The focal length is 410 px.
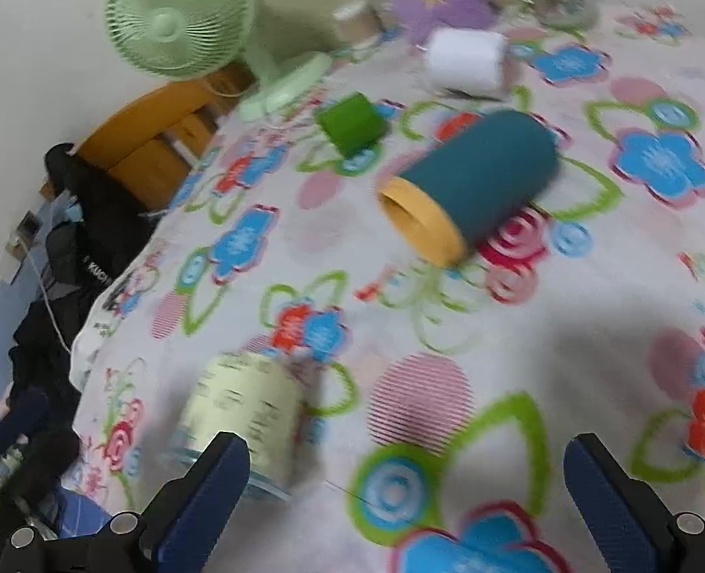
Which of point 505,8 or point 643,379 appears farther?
point 505,8

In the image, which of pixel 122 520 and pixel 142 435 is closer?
pixel 122 520

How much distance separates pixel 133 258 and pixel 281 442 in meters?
0.985

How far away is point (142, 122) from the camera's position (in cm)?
79.8

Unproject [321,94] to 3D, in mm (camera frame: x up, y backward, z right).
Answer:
(263, -516, -49)

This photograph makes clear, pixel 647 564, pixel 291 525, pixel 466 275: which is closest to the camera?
pixel 647 564

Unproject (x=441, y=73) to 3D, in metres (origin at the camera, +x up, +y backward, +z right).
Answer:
(0.194, -0.327, 0.074)

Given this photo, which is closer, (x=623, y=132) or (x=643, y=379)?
(x=643, y=379)

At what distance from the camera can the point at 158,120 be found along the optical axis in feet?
2.588

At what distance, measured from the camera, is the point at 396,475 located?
195 millimetres

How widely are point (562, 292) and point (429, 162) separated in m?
0.108

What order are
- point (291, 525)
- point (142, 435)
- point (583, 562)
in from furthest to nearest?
1. point (142, 435)
2. point (291, 525)
3. point (583, 562)

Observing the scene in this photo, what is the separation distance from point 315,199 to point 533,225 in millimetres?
199

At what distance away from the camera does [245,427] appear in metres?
0.189

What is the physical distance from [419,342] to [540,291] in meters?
0.076

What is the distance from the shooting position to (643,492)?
0.213 ft

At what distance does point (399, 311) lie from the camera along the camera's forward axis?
0.253 meters

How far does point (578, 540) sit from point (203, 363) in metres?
0.297

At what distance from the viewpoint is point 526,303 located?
213 millimetres

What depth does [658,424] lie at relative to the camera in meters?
0.142

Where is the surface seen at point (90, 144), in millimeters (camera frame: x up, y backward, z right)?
(389, -882, -709)

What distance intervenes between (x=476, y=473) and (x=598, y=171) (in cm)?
21.4

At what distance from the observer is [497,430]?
18.3 centimetres
